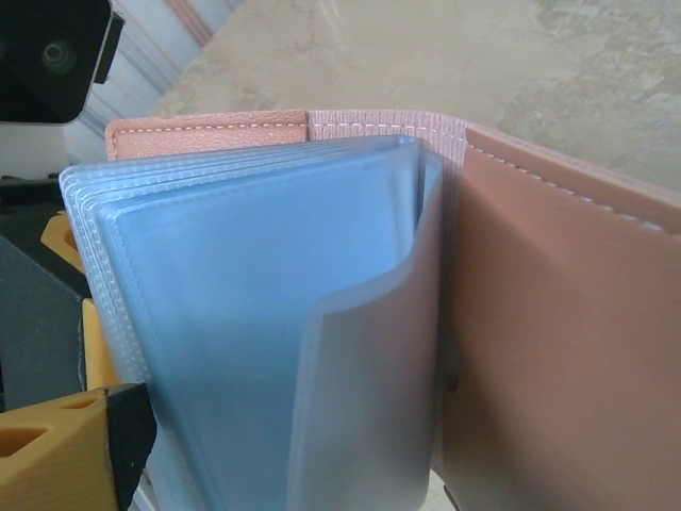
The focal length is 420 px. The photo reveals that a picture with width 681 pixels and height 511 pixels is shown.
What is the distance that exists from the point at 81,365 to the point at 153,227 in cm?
4.5

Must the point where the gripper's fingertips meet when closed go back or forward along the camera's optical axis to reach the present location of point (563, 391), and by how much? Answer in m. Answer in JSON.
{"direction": "back", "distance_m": 0.020}

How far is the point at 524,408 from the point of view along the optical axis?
0.09 metres

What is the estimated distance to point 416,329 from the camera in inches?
3.51

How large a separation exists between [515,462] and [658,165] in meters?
0.30

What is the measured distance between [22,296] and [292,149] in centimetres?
7.4

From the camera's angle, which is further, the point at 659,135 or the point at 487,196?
the point at 659,135

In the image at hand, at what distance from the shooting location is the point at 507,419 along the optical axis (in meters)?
0.09

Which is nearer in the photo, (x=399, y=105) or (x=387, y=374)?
(x=387, y=374)

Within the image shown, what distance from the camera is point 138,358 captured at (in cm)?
8.7

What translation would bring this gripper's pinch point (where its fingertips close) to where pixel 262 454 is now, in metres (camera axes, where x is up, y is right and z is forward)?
(-0.013, -0.018, 0.004)

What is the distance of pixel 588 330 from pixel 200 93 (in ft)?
2.02

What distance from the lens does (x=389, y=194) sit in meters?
0.09

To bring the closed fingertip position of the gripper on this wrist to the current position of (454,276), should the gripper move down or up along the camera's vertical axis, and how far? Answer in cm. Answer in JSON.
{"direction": "up", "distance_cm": 2.8}

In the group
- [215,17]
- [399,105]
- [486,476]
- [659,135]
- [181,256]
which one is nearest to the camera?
[181,256]

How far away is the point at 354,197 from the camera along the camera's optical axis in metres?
0.09

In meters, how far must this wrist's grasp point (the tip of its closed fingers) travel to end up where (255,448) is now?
0.02

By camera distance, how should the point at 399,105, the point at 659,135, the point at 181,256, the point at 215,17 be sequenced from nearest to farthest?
the point at 181,256 → the point at 659,135 → the point at 399,105 → the point at 215,17

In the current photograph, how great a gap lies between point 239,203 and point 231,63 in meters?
0.59

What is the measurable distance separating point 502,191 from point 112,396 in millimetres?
86

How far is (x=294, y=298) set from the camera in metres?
0.09

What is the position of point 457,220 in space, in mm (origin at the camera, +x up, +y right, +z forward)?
(7, 26, 93)

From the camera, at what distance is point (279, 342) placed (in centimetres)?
9.2

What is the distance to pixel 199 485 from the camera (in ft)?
0.31

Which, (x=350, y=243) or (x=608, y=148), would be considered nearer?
(x=350, y=243)

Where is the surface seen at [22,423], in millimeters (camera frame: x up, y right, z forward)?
(-30, -55, 73)

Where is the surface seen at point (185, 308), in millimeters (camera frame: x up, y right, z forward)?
(-11, -31, 85)
